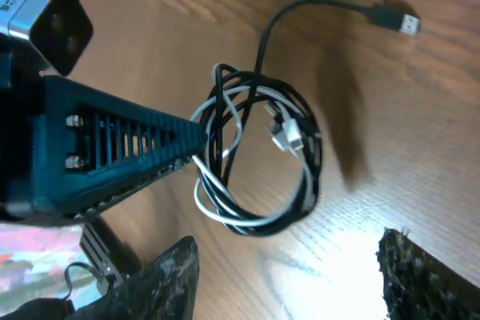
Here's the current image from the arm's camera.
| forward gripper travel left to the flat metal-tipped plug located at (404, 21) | 18.4cm |
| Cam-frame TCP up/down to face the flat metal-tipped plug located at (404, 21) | up |
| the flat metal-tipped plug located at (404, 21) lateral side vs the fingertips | right |
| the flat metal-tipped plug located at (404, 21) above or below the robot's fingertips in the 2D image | above |
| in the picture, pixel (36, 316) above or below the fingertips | below |
